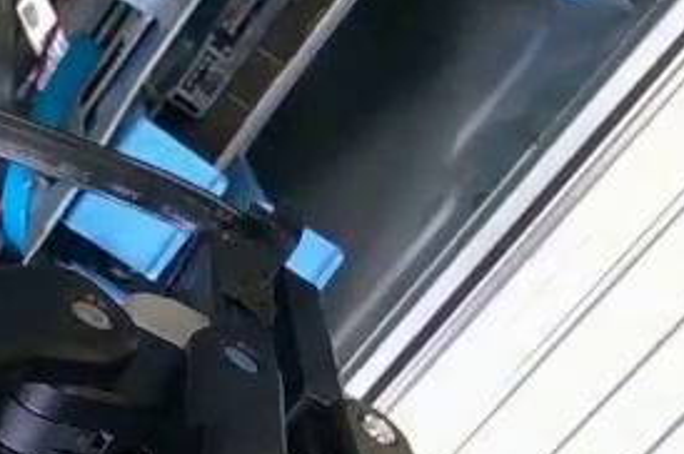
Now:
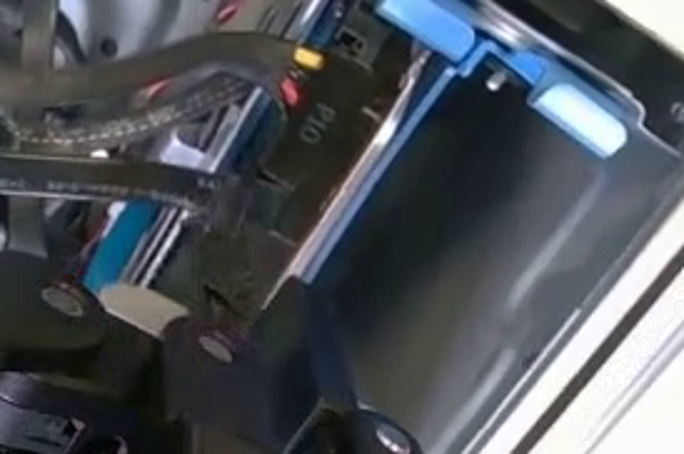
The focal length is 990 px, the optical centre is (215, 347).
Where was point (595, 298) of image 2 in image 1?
[550, 132]
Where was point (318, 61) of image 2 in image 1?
out of view
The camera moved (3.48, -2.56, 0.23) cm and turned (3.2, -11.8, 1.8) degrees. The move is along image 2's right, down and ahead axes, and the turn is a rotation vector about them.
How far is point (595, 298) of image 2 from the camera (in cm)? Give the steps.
Match in image 1: (550, 132)
Lens distortion: small
Without the rotation = (550, 132) rotated by (-3.2, 11.8, -1.8) degrees = (785, 157)
Parallax in x = 785 - 595 = 190 px
Pixels from centre = 785 - 215 = 570 px
Depth = (focal length * move right - pixels from centre * move ahead) / parallax = (990 * 3.48 - 570 * 0.23) / 190 = (3445.2 - 131.1) / 190 = 3314.1 / 190 = 17.4 cm
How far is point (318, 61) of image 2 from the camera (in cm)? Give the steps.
Match in image 1: out of view, so can't triangulate
Estimated depth ≈ 16.2 cm
